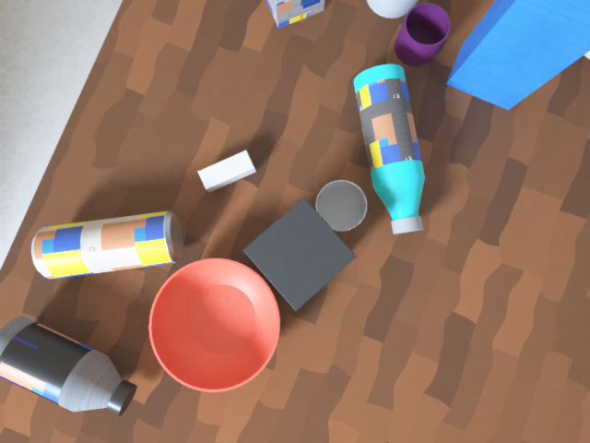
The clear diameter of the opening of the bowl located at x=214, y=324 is 12.0 cm.
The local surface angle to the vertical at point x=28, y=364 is 83°.
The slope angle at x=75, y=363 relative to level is 43°.
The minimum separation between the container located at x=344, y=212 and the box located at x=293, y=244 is 0.5 cm.
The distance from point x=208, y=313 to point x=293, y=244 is 13.8 cm.
